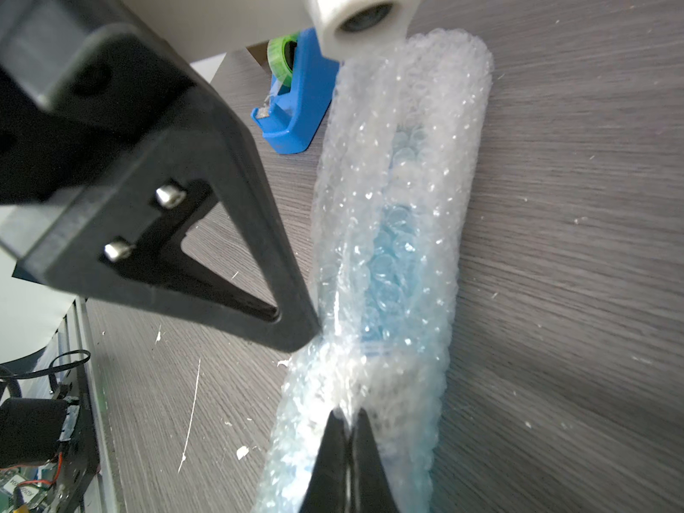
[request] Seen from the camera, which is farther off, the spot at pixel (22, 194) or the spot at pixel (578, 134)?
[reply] The spot at pixel (578, 134) is farther.
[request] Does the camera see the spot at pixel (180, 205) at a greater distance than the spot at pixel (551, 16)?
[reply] no
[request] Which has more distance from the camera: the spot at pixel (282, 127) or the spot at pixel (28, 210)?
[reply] That's the spot at pixel (282, 127).
